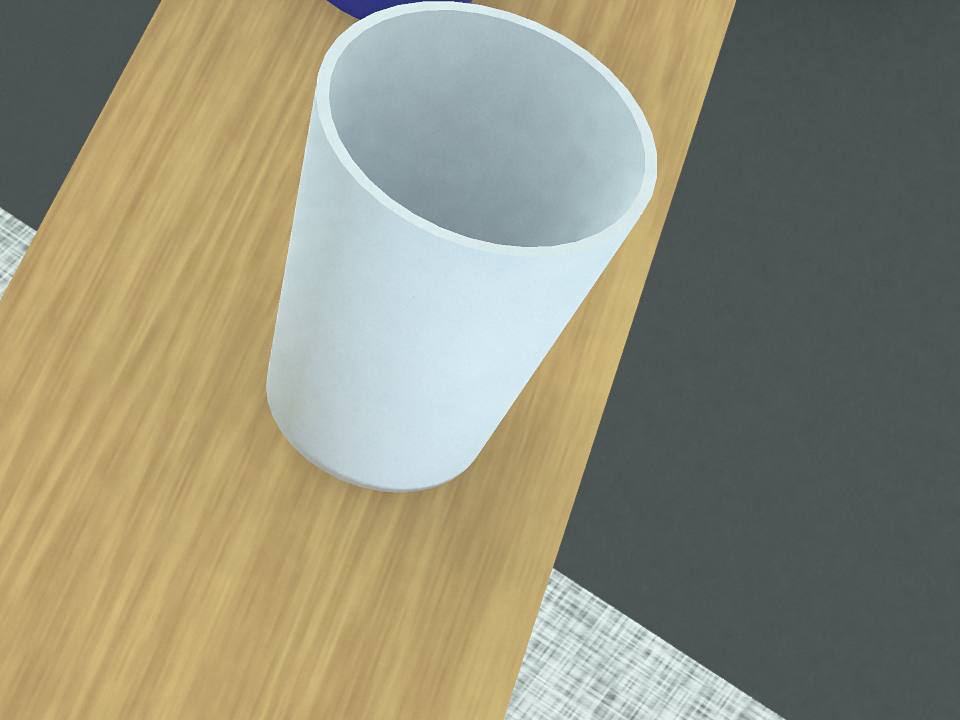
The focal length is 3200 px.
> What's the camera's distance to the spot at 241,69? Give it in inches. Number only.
34
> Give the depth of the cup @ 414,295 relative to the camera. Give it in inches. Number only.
29
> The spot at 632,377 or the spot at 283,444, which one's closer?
spot at 283,444
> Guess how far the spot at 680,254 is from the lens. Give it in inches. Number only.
110
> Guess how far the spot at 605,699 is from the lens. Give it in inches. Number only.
55
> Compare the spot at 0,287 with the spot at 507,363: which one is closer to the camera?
spot at 507,363
